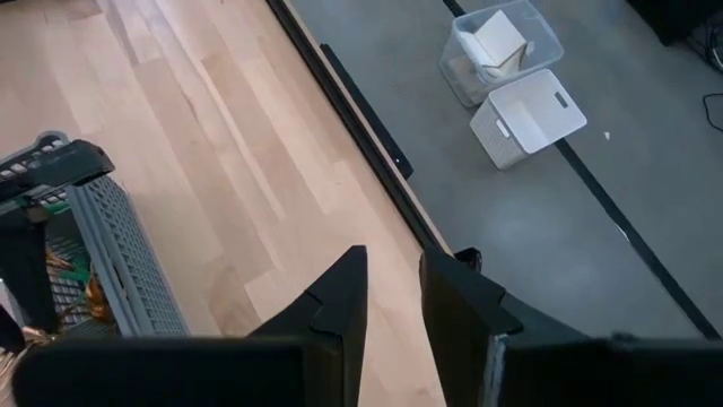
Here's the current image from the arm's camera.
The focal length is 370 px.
the spot at pixel (166, 260) distance from lens - 469 mm
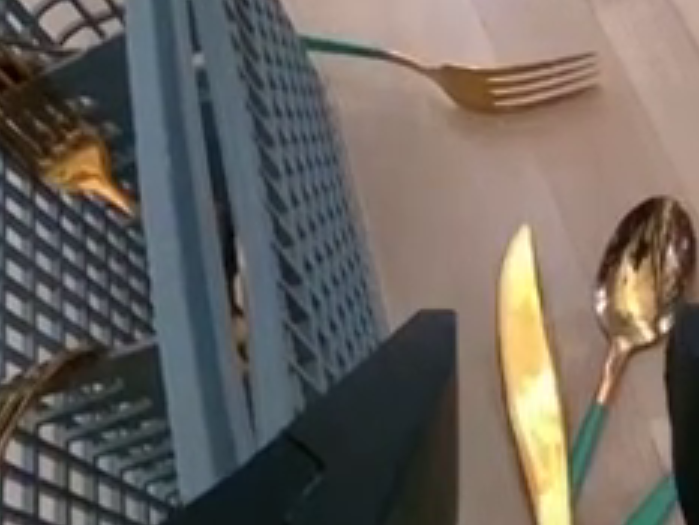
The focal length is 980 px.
the spot at pixel (256, 421) distance from lens - 182 mm
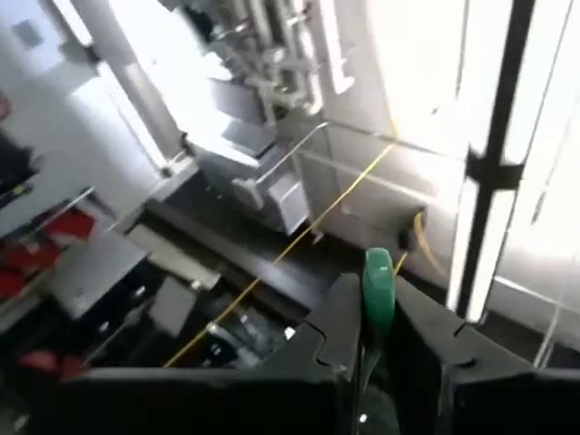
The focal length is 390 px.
the spot at pixel (197, 131) distance from lens - 3631 mm
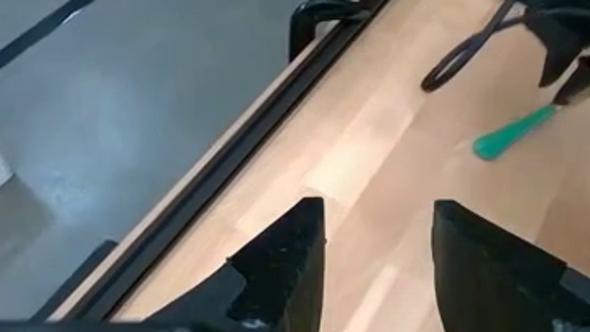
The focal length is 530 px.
the spot at pixel (567, 96) distance from lens - 470 mm
